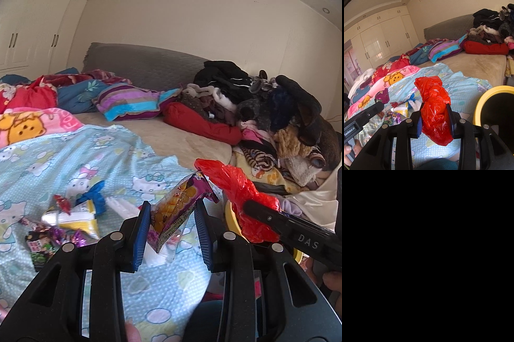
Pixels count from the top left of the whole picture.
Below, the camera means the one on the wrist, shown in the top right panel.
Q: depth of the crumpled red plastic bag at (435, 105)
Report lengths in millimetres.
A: Close to 96 millimetres.
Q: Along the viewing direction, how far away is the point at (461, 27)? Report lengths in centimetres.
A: I'd say 115.9 centimetres.
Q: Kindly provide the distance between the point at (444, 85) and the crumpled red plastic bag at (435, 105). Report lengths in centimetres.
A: About 32.0 centimetres, straight-line.
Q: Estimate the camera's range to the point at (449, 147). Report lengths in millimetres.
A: 185 millimetres from the camera.
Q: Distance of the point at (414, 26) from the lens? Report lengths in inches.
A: Looks like 98.8 inches.
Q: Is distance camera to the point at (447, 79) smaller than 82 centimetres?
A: yes
